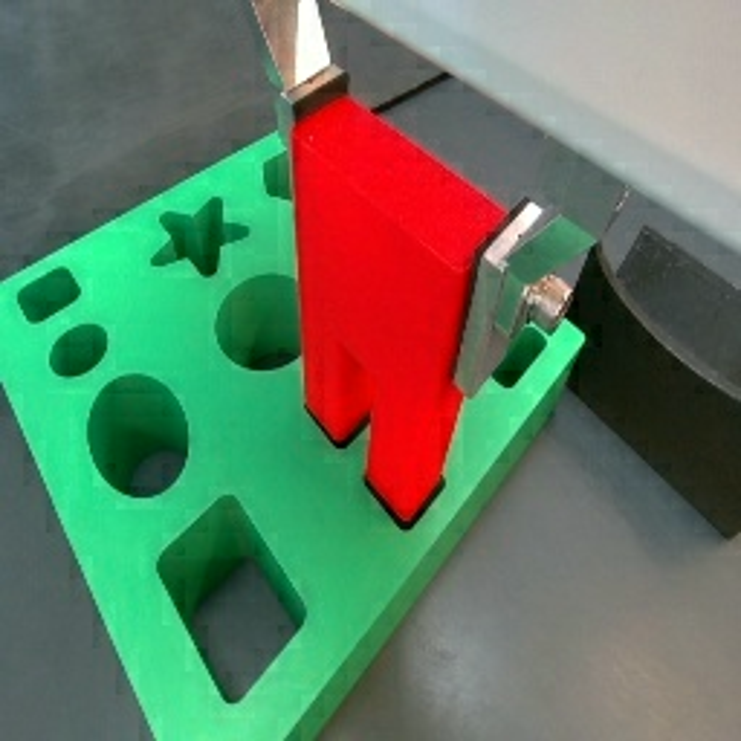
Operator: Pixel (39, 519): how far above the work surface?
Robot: about 0 mm
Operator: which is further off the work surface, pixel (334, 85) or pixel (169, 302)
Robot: pixel (334, 85)
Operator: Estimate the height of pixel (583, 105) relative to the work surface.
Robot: about 189 mm
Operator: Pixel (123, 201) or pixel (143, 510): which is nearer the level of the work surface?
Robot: pixel (123, 201)
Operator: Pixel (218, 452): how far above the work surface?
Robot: about 49 mm
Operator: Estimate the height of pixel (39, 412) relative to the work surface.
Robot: about 49 mm
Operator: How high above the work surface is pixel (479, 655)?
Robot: about 0 mm
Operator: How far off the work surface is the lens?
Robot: about 219 mm
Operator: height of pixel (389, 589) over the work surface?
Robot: about 48 mm
